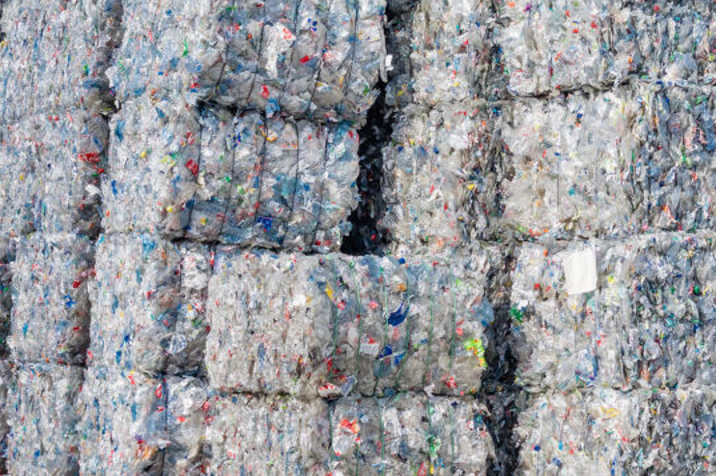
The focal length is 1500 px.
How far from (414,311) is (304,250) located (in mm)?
952

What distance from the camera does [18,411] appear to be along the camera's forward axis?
405 inches

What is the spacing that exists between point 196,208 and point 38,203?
6.74 ft

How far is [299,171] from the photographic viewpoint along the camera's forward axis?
29.1 ft

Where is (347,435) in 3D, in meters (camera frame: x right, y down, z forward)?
(-0.06, 1.06, 8.12)

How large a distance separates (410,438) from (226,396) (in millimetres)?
1085

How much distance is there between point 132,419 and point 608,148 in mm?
3148

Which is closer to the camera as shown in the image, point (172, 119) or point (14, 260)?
point (172, 119)

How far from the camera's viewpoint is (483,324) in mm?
8479

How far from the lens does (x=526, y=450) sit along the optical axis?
8583 millimetres

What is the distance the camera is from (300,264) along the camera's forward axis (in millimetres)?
8129

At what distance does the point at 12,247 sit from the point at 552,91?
446cm

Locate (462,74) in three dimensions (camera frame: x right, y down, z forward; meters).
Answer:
(0.61, -0.97, 8.86)

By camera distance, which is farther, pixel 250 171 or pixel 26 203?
pixel 26 203

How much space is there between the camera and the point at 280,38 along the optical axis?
28.7ft

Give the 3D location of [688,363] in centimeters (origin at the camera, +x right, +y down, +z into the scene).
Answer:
(172, 65, 773)

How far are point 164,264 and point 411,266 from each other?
56.8 inches

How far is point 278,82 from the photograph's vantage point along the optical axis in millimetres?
8787

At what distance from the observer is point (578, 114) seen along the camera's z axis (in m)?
8.13

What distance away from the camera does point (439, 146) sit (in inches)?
353

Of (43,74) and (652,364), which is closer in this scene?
(652,364)
